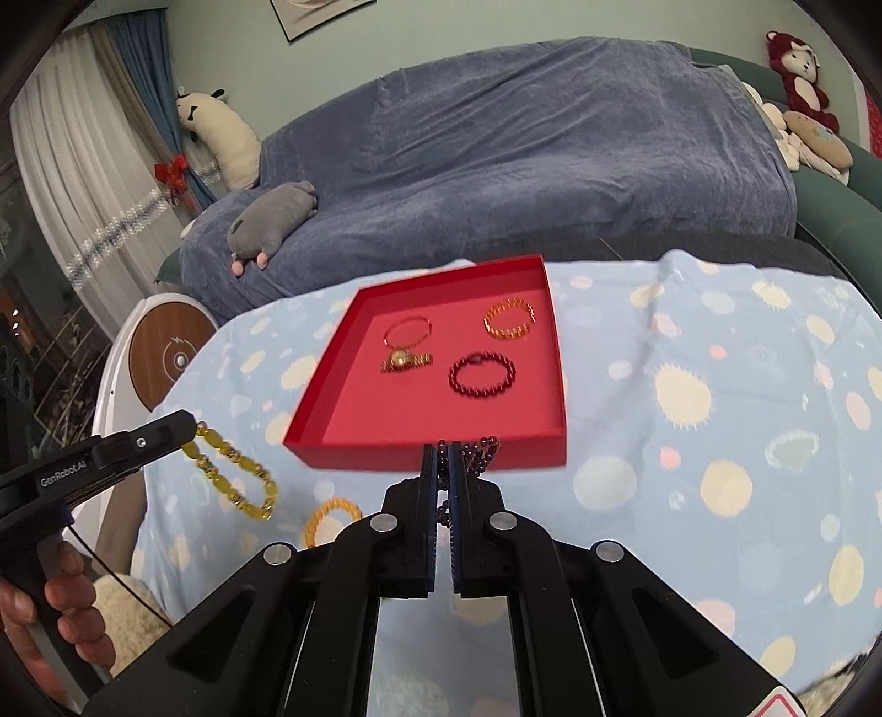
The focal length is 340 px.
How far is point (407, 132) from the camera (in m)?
1.081
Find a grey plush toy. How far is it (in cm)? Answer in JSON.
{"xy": [274, 215], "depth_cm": 107.8}
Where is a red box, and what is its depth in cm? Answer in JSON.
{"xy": [359, 417], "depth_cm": 34.4}
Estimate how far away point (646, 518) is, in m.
0.189
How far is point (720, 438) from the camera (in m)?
0.204
